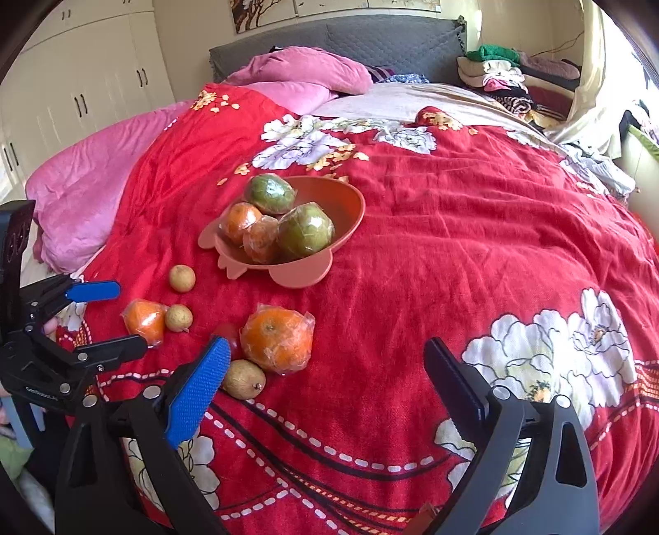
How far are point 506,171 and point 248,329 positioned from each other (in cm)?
33.6

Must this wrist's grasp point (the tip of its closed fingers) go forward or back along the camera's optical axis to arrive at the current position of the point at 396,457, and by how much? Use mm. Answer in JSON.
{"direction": "back", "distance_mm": 29}

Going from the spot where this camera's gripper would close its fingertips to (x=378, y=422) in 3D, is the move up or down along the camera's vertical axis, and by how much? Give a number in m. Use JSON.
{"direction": "down", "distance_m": 0.043}

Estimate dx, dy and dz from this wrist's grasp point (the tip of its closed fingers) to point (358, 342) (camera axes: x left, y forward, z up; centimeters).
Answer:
(-1.8, 1.8, -0.6)

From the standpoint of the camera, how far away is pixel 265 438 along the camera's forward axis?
118 millimetres

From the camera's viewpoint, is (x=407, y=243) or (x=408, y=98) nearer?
(x=407, y=243)

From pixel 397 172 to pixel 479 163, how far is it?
111 millimetres

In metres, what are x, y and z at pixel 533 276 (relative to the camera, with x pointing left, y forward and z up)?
(-0.152, 0.140, -0.004)

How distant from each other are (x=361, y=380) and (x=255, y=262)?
0.438 ft

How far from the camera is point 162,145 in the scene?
1.152ft

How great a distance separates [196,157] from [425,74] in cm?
187.0

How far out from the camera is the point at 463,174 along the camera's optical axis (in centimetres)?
25.0

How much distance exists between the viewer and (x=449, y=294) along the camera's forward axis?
148mm

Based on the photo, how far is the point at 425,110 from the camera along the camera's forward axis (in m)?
0.42

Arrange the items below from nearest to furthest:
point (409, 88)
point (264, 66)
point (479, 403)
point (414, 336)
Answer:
point (479, 403) → point (414, 336) → point (264, 66) → point (409, 88)

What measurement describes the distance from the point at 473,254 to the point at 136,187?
0.49 m

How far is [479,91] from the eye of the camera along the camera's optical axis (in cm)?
108.7

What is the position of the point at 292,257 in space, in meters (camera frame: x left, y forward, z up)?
(0.026, 0.197, 0.011)

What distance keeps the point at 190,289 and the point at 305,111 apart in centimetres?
64.6

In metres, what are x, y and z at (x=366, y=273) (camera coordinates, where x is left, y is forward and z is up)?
(-0.028, 0.176, -0.002)

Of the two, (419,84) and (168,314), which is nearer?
(168,314)

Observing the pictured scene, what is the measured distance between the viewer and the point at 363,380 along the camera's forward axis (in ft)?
0.43

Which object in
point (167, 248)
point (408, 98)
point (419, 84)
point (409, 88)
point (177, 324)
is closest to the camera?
point (177, 324)

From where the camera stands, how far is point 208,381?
87 mm

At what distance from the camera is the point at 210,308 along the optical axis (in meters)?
0.19

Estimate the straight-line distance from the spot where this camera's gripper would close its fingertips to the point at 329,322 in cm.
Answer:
3.1

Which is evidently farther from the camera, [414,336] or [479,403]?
[414,336]
